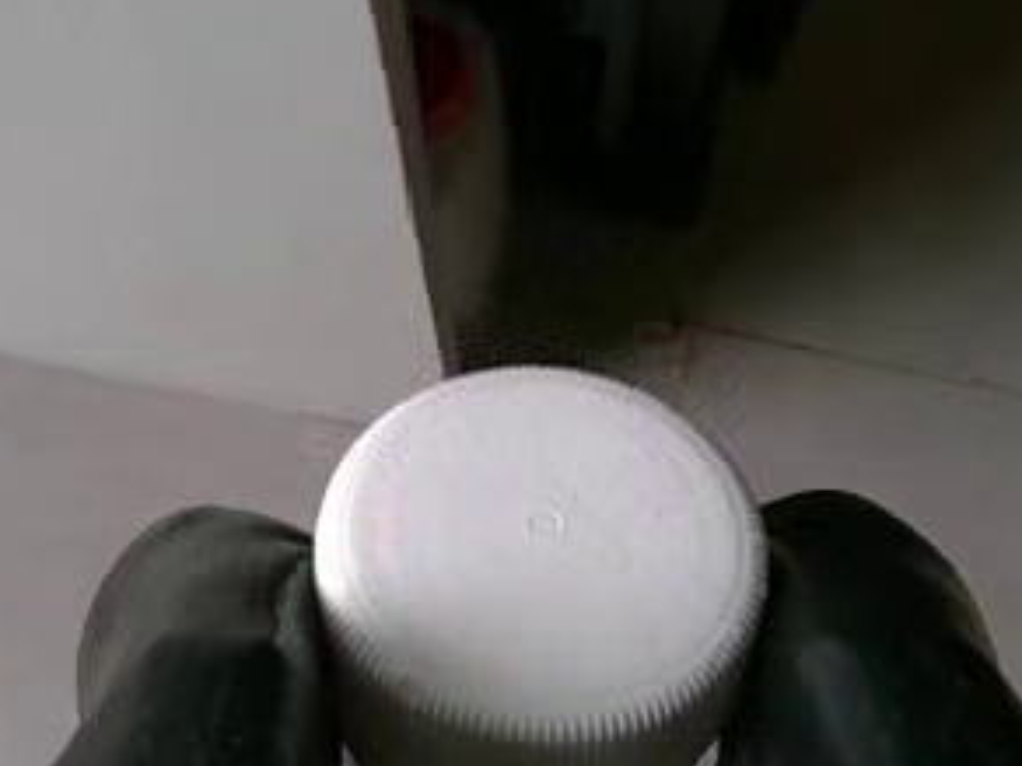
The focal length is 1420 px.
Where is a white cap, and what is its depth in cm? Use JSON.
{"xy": [537, 550], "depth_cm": 8.5}
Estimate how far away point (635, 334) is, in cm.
75.6
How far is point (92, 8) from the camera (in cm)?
31.7
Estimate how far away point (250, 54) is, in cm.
32.4
